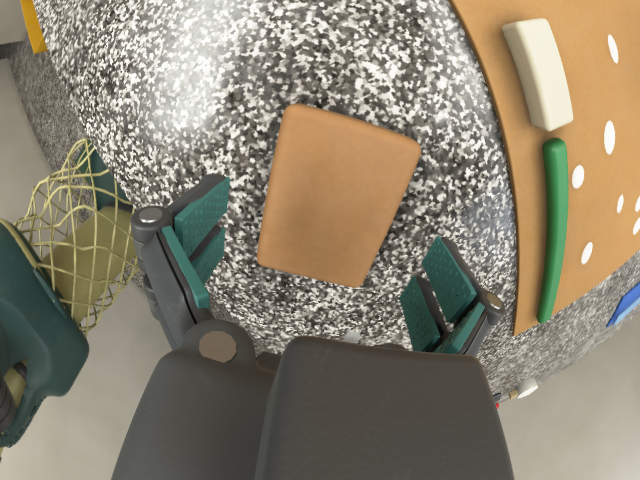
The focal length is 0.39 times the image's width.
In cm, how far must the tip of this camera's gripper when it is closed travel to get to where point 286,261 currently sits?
8.3

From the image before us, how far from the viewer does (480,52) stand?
12.4 centimetres

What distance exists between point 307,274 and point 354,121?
131 millimetres

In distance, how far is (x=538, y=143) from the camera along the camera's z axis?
0.154 meters

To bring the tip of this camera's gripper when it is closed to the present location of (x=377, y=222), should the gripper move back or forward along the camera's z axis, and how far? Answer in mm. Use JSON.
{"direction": "forward", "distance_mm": 51}

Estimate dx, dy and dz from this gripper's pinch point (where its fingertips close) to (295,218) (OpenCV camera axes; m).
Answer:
(-0.022, -0.019, 0.053)

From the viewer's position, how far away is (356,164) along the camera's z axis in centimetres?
16.4

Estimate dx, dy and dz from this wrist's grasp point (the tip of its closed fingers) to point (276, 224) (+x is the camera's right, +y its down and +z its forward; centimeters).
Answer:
(-3.7, -1.5, 5.7)

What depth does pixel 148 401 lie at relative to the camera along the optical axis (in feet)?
0.100

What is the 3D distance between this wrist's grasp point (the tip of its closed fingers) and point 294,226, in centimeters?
6.3

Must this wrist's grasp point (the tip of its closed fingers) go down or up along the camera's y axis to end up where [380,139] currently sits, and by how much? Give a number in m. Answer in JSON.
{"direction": "up", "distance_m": 0.069}

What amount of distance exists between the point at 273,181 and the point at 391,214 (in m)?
0.090

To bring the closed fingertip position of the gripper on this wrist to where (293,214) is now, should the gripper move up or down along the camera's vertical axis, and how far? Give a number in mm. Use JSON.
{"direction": "up", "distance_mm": 22}

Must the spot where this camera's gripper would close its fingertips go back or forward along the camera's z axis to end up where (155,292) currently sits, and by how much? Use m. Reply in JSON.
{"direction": "back", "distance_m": 0.075}

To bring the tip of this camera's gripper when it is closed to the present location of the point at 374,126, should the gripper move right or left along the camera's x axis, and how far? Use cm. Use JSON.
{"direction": "right", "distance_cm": 3.3}

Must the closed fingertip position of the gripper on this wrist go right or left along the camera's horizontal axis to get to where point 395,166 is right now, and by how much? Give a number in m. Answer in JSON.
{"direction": "right", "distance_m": 0.048}

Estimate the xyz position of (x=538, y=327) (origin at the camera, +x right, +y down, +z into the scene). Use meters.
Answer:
(0.383, 0.154, 0.305)

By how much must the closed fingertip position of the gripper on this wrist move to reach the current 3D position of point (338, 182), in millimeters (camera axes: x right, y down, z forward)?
(9, -43, 36)

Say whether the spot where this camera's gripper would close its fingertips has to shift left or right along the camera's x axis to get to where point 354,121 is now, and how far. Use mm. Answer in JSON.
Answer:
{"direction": "right", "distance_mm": 19}
